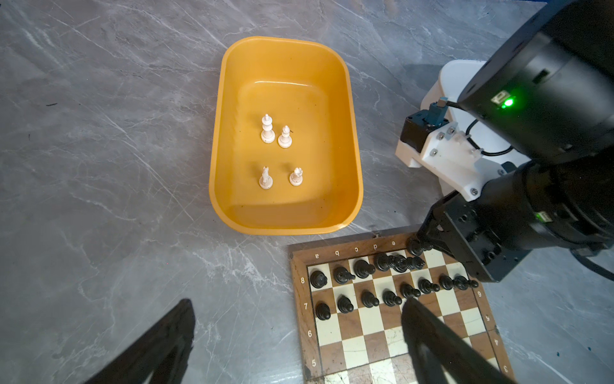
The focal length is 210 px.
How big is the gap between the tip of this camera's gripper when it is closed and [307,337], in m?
0.171

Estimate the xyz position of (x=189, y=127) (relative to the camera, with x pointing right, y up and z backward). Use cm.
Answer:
(-15.6, 7.9, -30.6)

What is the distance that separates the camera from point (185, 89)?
324 mm

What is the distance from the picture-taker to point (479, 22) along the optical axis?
0.472 m

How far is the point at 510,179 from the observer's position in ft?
0.534

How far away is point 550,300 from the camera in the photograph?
0.980 feet

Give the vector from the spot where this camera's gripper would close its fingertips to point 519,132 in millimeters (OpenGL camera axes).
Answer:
(121, 79, -24)

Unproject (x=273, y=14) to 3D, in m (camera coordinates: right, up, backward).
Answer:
(-0.048, 0.298, -0.396)

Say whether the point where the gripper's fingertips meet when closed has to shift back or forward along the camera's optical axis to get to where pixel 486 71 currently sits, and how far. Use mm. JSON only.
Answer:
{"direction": "forward", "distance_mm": 33}

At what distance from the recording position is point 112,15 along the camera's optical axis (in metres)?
0.348

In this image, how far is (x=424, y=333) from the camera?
7.9 cm

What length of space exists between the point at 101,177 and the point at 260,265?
0.224m

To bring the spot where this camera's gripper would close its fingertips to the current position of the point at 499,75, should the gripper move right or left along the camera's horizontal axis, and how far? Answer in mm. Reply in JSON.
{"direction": "right", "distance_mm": 102}

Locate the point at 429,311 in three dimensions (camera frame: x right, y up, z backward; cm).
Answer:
(4.9, -4.4, -8.1)

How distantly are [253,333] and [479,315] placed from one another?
27.3cm

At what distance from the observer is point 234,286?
253 millimetres

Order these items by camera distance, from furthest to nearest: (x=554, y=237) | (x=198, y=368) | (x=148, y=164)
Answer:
(x=148, y=164)
(x=198, y=368)
(x=554, y=237)

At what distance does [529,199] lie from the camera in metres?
0.147

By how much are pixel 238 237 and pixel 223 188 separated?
0.202 feet

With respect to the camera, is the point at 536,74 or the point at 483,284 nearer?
the point at 536,74

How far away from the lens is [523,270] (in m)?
0.307

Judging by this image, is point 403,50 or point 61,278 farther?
point 403,50

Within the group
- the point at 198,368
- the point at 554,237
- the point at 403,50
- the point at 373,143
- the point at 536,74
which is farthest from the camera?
the point at 403,50

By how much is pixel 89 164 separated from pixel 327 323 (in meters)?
0.344

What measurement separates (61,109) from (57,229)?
156mm

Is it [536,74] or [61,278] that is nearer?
[536,74]

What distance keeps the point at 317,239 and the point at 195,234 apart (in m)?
0.152
